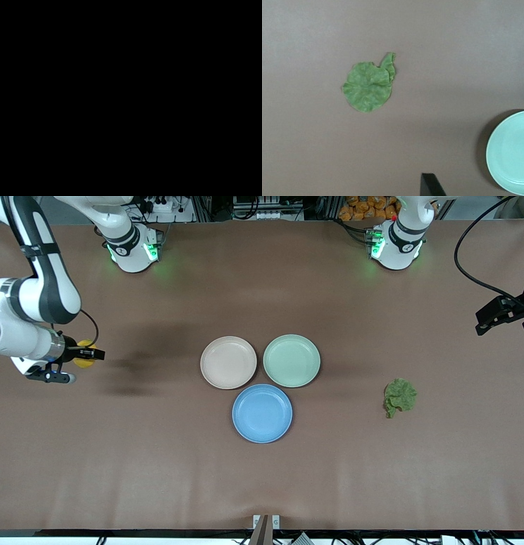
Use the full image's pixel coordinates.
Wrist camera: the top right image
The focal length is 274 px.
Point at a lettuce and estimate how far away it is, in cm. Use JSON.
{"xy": [367, 86], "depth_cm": 61.7}
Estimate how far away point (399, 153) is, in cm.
63.6
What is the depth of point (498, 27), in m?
0.599
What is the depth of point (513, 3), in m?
0.593
